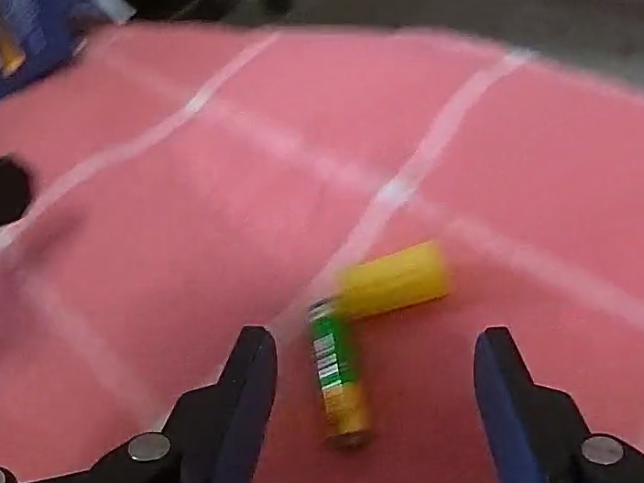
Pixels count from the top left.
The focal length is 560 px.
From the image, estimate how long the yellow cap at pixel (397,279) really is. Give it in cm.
Around 3.3 cm long.
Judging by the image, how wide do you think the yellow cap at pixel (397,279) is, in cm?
1.6 cm, roughly.
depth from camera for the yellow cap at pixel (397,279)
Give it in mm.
Maybe 152 mm.
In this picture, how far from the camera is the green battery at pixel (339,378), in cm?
Roughly 13.7 cm.
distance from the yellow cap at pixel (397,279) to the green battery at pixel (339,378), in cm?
Looks like 3.1 cm.
